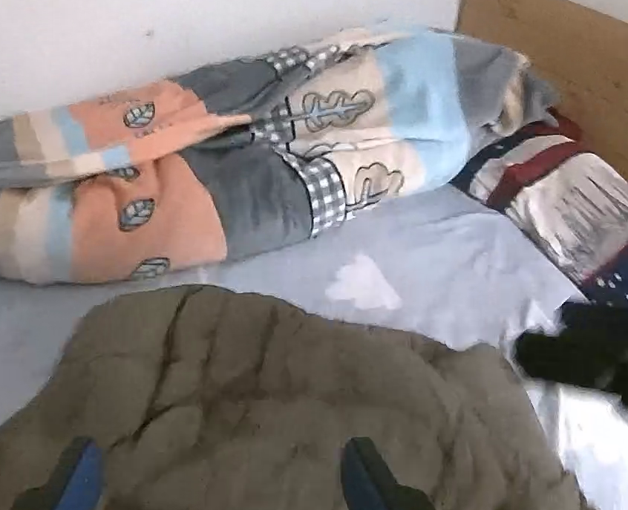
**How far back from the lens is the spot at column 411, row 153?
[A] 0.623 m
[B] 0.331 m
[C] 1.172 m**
A

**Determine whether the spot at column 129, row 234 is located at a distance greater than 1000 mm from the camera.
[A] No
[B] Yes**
A

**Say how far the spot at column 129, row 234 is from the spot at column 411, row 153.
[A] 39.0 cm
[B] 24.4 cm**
A

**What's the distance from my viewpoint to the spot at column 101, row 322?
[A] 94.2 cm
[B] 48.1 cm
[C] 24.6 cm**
C

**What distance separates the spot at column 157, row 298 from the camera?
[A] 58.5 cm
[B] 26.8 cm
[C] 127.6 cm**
B

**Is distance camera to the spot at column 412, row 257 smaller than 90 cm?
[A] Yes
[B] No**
A

